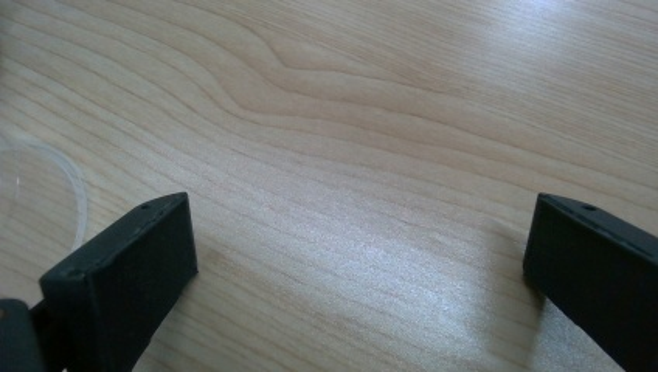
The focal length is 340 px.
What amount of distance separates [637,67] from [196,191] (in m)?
0.17

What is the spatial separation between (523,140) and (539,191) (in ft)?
0.06

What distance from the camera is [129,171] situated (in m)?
0.11

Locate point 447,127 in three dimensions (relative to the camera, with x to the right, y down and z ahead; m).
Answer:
(0.042, -0.020, 0.118)

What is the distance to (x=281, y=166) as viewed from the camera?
0.364ft

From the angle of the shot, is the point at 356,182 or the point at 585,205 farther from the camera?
the point at 356,182

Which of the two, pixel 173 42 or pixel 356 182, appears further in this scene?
pixel 173 42

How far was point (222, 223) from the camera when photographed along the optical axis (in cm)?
10.2

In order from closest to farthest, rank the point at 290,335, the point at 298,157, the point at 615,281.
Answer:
1. the point at 615,281
2. the point at 290,335
3. the point at 298,157

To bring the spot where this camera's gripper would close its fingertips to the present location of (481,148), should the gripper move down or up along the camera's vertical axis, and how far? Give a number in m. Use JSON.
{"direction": "up", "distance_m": 0.019}

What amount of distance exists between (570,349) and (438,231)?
45 mm

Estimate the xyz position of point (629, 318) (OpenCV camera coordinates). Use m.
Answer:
(0.054, 0.024, 0.060)

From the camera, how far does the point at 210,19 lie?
0.467 ft

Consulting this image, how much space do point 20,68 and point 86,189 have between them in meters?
0.07

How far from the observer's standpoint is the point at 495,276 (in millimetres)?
97

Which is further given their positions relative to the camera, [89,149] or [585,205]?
[89,149]

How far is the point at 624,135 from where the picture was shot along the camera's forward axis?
0.384 ft

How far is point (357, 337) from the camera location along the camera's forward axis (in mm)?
89

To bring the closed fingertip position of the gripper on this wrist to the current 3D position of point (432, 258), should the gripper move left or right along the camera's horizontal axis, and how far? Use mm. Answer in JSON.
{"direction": "right", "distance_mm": 22}

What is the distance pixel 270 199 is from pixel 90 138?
0.224 feet

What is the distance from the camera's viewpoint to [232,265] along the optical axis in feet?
0.32

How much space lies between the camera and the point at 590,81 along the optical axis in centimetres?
12.7

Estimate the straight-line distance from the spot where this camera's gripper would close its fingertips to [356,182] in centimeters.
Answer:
0.8

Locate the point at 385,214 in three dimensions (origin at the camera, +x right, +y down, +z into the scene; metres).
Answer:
(0.018, 0.009, 0.104)

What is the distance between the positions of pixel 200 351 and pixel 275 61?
0.10 m

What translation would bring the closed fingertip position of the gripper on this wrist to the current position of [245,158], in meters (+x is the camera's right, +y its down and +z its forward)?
(-0.036, -0.015, 0.000)

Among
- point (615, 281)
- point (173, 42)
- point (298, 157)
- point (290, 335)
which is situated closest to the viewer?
point (615, 281)
